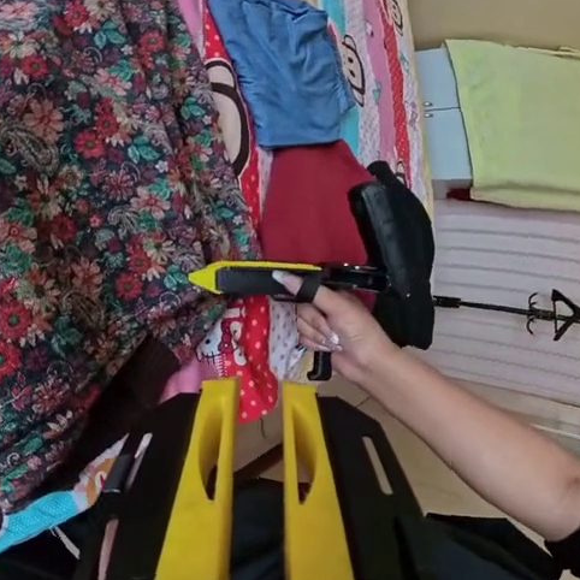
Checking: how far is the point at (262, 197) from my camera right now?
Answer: Roughly 429mm
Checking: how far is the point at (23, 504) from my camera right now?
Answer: Roughly 169mm
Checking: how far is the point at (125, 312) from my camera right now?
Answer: Roughly 258mm
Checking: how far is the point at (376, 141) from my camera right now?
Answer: Roughly 686mm
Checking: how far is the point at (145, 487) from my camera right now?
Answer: Roughly 68mm
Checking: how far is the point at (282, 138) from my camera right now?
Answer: Roughly 426mm
